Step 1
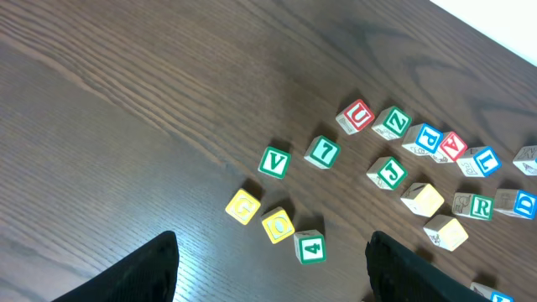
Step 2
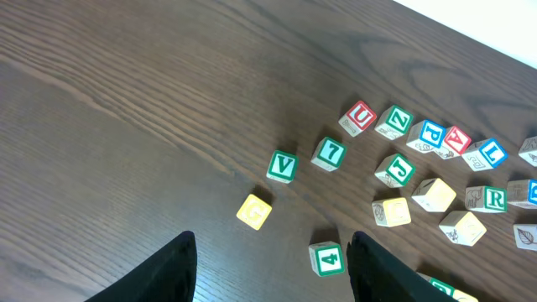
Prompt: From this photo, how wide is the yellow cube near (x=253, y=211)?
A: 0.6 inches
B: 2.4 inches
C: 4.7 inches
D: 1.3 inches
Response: D

